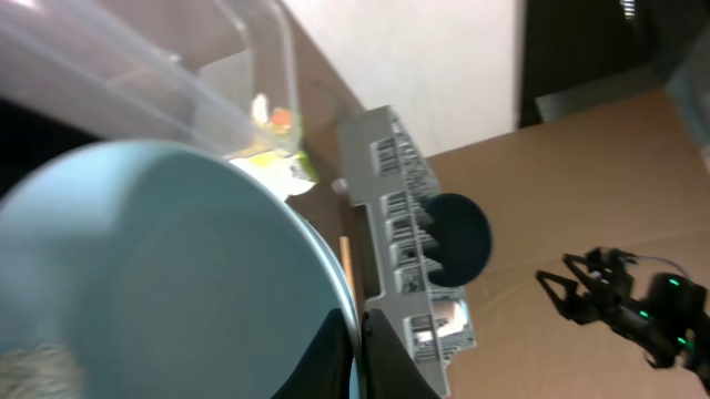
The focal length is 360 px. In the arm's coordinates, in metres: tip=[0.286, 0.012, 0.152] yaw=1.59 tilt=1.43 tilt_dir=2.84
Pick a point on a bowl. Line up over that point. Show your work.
Bowl: at (155, 276)
Where the gripper would land: (98, 373)
Gap right in the picture ≈ -0.009 m (as if seen from straight overhead; perspective puts the point's pixel right of the landing spot)
Gap up in the picture ≈ 0.029 m
Picture right, in the arm's axes = (cos(yaw), sin(yaw)) = (cos(1.59), sin(1.59)) = (-0.019, 1.000)
Picture up, in the arm's axes = (-sin(yaw), cos(yaw)) = (-1.000, -0.019)
Move = gap right × picture right + gap up × picture up = -0.009 × (-0.019, 1.000) + 0.029 × (-1.000, -0.019) = (-0.029, -0.010) m
New position = tip + move = (0.286, 0.012) + (-0.029, -0.010) = (0.257, 0.002) m
Length of the move = √((-0.029)² + (-0.010)²) = 0.031 m
Lined up before moving (within 0.02 m)? 0.031 ≥ 0.02, so no
